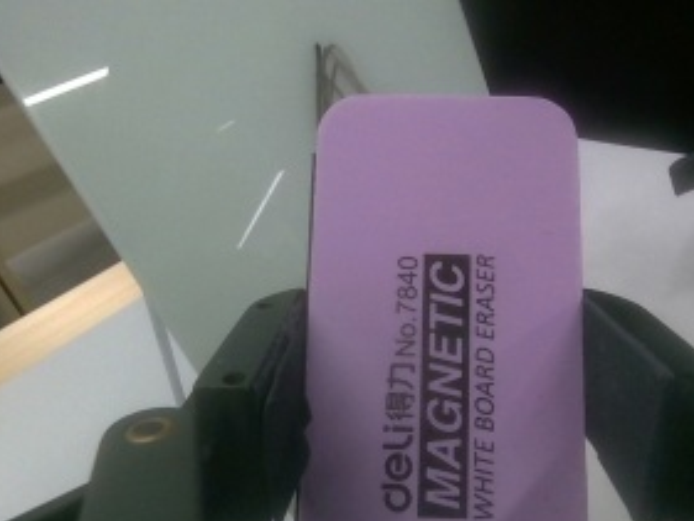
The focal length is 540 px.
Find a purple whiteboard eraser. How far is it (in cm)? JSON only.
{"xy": [443, 487], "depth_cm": 7.9}
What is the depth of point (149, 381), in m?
0.350
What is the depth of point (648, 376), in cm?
6.9
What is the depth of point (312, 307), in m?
0.082
